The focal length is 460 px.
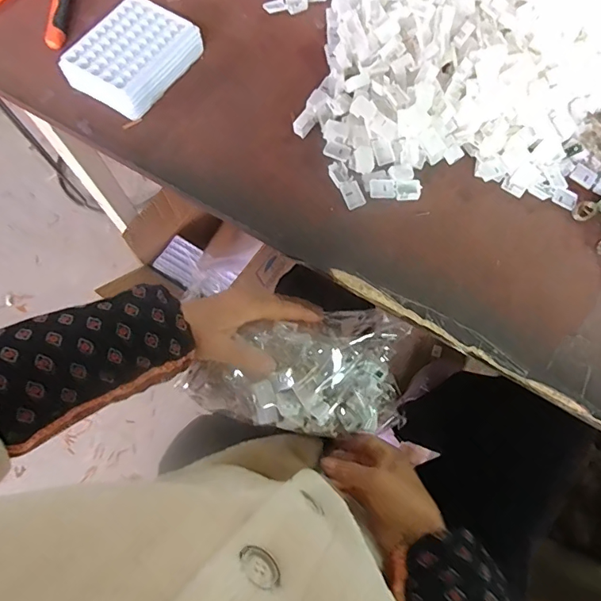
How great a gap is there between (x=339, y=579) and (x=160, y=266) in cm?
93.6

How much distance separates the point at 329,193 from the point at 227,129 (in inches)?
5.46

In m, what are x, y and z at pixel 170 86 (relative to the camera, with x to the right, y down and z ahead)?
(-0.149, -0.251, 0.552)

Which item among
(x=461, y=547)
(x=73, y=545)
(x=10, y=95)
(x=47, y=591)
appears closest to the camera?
(x=47, y=591)

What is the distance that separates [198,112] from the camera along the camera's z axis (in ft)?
1.76

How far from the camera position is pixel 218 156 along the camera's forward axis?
512mm

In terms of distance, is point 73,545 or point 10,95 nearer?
point 73,545

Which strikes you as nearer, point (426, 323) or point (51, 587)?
point (51, 587)

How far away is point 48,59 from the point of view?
56.8 centimetres

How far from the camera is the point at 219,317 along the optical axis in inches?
18.12

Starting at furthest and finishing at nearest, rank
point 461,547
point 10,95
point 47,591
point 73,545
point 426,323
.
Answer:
point 10,95 → point 426,323 → point 461,547 → point 73,545 → point 47,591

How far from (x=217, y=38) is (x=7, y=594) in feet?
1.92

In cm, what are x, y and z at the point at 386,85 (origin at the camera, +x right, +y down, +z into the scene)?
(9.6, -23.7, 49.8)

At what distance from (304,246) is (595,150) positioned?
33.2cm

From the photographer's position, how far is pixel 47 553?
22.2 centimetres

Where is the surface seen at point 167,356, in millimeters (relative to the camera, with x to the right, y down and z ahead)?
(-120, 51, 437)

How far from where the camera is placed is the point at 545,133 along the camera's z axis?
0.47 meters

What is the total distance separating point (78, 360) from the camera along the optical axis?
0.40 metres

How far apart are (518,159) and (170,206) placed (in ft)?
2.63

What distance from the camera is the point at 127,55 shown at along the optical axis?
0.52 m

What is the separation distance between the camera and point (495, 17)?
1.664ft

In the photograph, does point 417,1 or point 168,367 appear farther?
point 417,1

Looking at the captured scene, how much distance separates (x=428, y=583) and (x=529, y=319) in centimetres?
25.6
